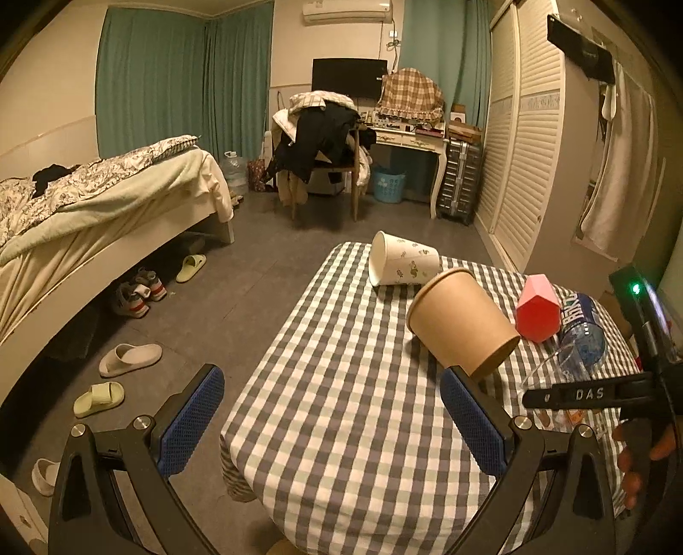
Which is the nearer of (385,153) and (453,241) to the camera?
(453,241)

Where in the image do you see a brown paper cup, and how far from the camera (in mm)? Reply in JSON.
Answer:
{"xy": [463, 320], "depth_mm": 200}

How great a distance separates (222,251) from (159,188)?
657 millimetres

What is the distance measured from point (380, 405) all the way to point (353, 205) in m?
1.84

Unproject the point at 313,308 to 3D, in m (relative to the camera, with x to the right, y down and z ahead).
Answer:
(-0.021, 0.019, 0.310)

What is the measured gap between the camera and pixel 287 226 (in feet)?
5.87

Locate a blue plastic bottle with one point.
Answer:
(583, 329)

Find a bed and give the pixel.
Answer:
(86, 214)

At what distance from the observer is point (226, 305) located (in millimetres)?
1092

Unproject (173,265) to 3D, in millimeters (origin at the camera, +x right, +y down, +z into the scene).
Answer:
(-932, -161, 1346)

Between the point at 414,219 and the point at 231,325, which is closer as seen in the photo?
the point at 231,325

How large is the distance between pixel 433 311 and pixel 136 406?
926 millimetres

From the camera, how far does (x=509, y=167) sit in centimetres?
134.8

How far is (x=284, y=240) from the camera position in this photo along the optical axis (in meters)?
1.61

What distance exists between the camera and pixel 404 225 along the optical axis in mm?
1932

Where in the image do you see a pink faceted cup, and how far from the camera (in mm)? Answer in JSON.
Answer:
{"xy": [538, 310], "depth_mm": 248}

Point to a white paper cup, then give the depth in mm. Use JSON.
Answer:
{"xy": [404, 265], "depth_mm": 316}

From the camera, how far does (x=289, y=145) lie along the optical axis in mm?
1420

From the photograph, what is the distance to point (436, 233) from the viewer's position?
1.86m

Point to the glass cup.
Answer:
(555,363)

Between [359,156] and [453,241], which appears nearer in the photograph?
[359,156]

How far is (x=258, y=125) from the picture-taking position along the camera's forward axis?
2.54m

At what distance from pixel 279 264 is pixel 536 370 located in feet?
4.23
